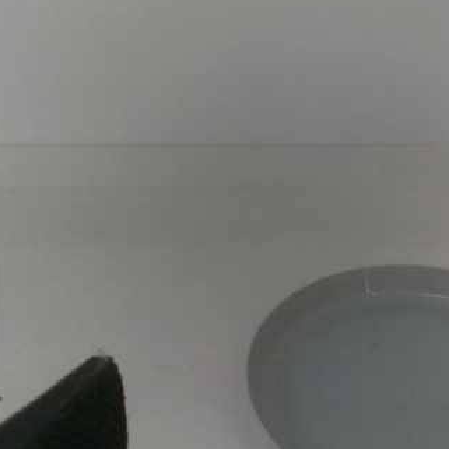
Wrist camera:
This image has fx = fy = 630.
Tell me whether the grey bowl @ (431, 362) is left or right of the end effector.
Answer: Right.
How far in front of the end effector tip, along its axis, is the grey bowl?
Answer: Approximately 21 centimetres.
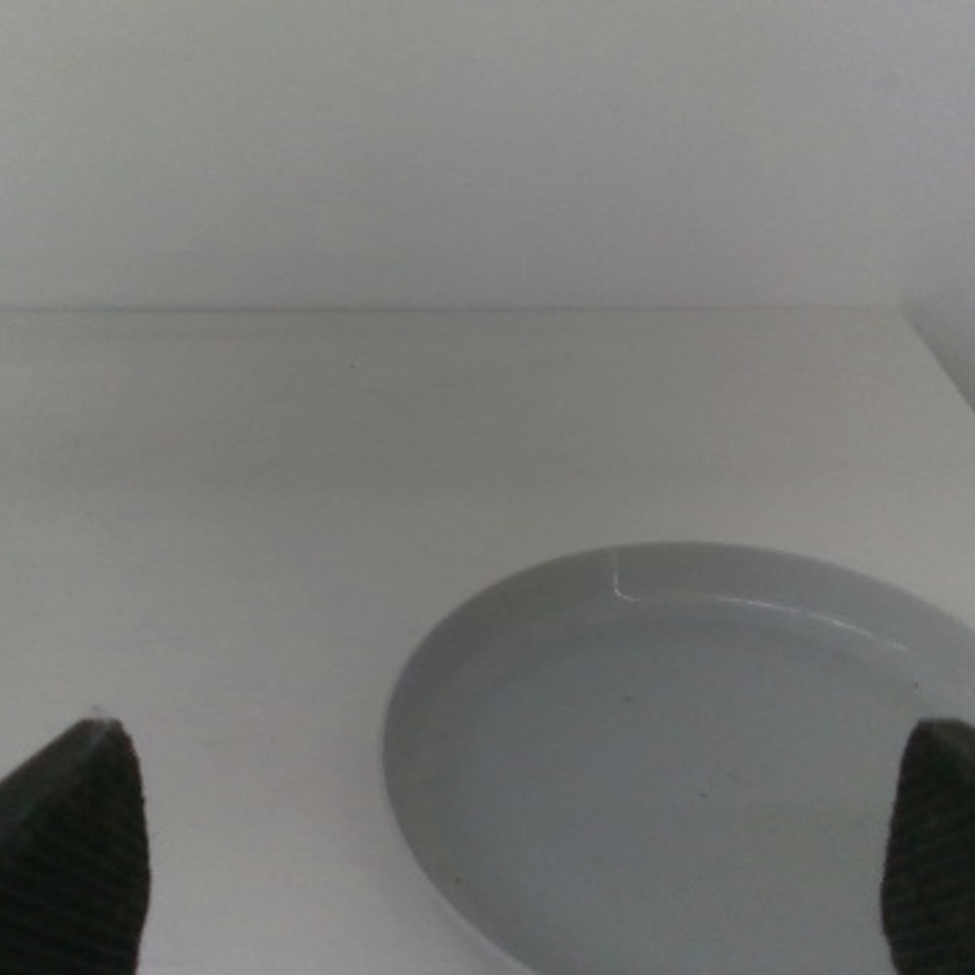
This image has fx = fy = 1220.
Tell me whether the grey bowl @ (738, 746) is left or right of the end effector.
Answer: Right.
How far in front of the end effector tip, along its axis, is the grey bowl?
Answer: Approximately 21 centimetres.
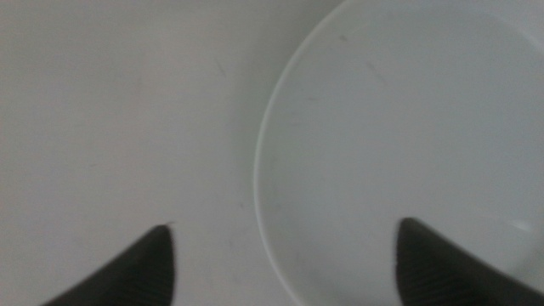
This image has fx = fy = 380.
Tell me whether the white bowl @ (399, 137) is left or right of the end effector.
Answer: Right.
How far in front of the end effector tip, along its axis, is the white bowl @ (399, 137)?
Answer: Approximately 8 centimetres.
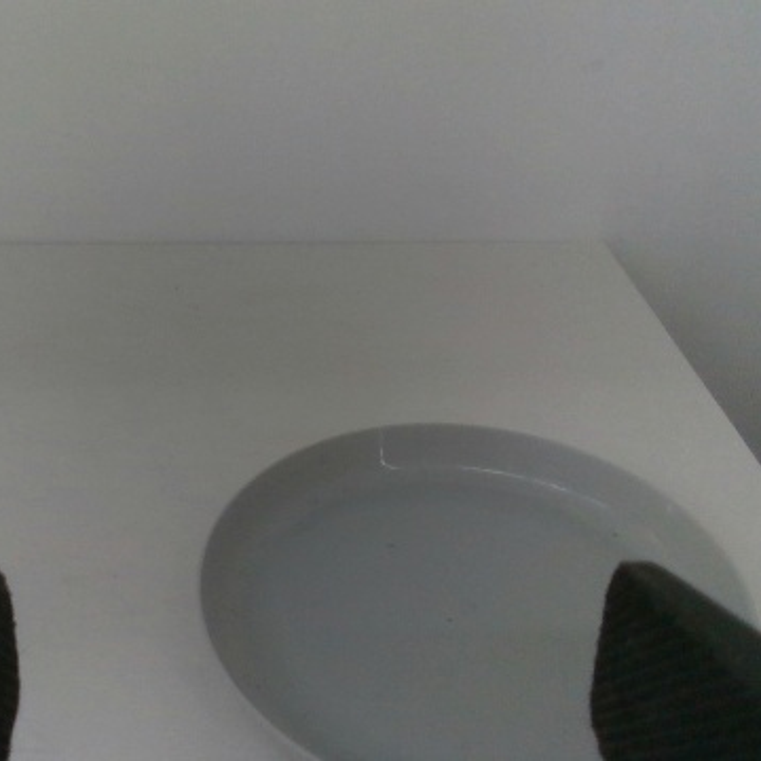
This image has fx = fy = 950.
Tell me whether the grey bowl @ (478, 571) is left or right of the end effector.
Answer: Right.
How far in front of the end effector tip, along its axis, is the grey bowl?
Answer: Approximately 21 centimetres.
